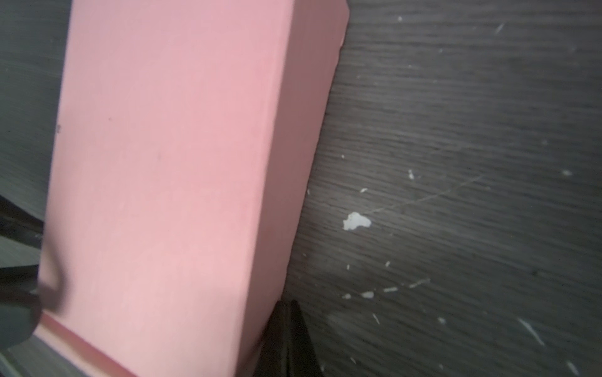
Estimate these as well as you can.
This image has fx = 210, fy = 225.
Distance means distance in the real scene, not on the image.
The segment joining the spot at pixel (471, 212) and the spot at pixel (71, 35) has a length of 18.3cm.
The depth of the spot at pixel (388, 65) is 8.6cm.
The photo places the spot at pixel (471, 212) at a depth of 7.7cm.
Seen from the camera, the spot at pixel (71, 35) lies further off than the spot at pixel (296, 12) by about 3.4cm.
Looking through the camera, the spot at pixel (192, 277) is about 7.0cm away.
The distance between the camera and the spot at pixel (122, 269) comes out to 8.1cm.
